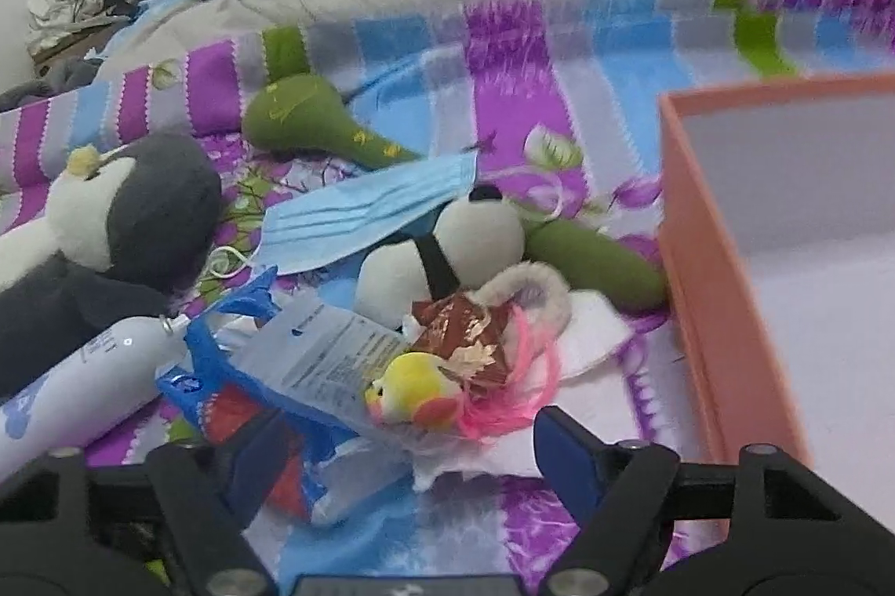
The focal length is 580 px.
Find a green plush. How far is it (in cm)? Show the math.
Position in the image: (589, 258)
Opposite edges: (576, 289), (605, 236)
Span in pixels = √((605 - 576)² + (289 - 236)²) = 60 px
Real span ≈ 3.6 cm
Depth = focal length · real span / span in pixels = 580 · 3.6 / 60 = 34.8 cm
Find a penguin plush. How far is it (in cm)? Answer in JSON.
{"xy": [123, 233], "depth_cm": 40.3}
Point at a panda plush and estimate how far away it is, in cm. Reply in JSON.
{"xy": [476, 237], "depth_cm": 32.5}
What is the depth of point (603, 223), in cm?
36.7
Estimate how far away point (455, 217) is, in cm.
33.0
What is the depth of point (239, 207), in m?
0.491
